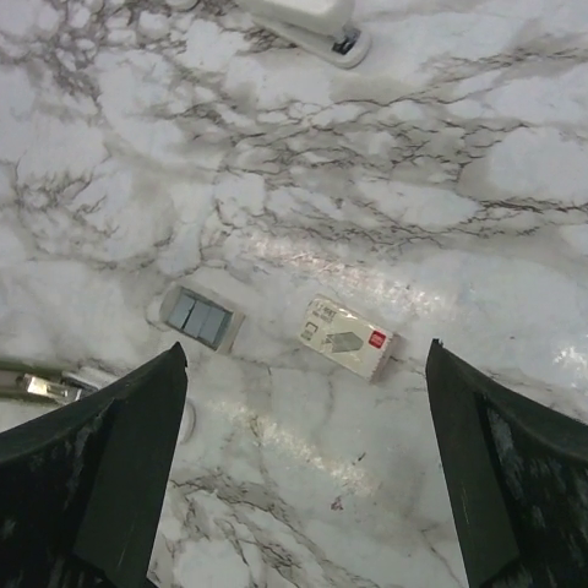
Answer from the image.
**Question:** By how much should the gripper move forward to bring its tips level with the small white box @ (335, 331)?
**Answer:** about 8.3 centimeters

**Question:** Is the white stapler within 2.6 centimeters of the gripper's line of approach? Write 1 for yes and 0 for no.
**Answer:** 1

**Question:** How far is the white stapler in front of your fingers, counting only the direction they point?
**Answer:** about 23.2 centimeters

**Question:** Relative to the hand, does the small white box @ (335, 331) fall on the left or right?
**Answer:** right

